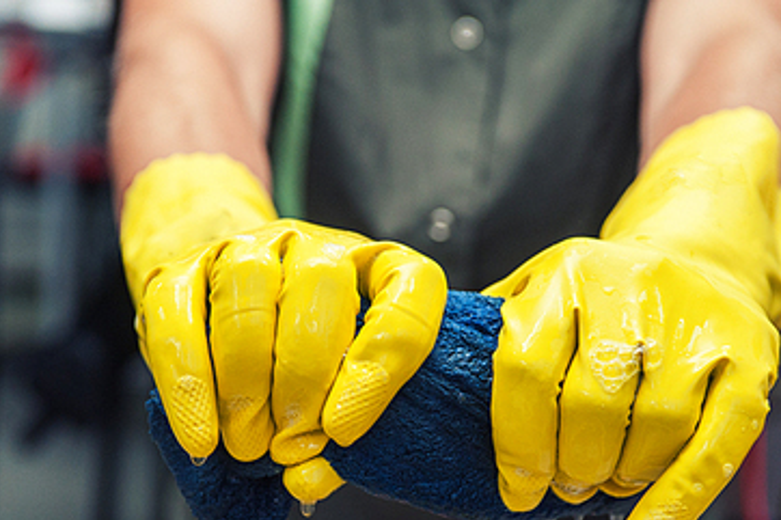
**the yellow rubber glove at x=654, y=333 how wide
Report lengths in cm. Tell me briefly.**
15.2 cm, roughly.

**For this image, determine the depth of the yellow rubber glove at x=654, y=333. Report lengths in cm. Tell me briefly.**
81.2 cm from the camera.

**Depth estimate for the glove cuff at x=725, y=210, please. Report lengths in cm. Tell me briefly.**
Looks like 92.2 cm.

